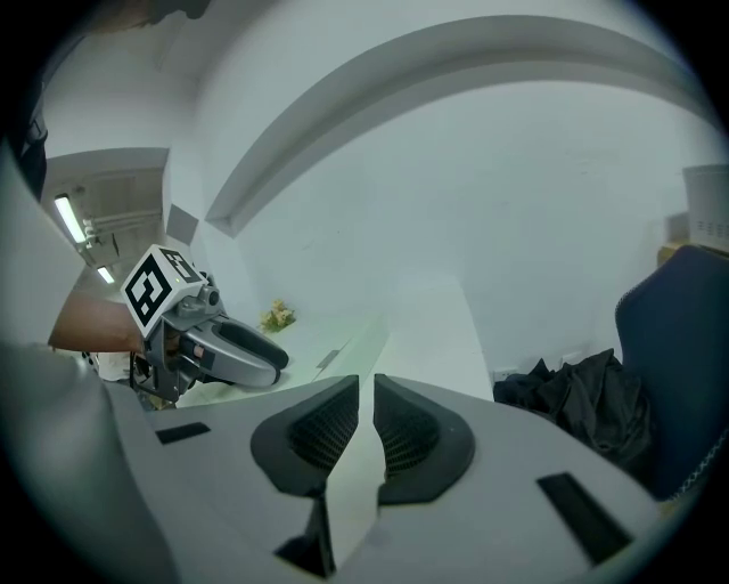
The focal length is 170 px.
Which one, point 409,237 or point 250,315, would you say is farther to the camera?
point 250,315

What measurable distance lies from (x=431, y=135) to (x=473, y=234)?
321mm

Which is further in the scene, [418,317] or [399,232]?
[399,232]

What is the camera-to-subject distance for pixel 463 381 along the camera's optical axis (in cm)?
16.7

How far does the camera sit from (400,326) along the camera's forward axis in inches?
14.15

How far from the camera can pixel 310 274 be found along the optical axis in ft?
2.366

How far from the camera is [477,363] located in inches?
7.17

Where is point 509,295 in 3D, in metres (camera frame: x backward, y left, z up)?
(-0.437, -0.439, -0.015)

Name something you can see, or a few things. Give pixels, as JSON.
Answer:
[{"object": "narrow slit", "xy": [367, 428]}]

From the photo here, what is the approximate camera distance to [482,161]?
358 mm

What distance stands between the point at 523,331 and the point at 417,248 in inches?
17.78

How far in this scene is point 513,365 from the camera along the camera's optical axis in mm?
485

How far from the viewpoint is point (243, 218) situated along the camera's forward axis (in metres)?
0.816

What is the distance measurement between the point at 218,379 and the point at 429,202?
1.917 feet

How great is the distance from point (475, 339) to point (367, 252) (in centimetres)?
44.2

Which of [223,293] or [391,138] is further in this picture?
[223,293]

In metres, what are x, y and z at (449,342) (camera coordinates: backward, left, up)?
(-0.246, -0.129, -0.080)

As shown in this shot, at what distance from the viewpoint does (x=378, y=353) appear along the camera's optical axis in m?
0.284
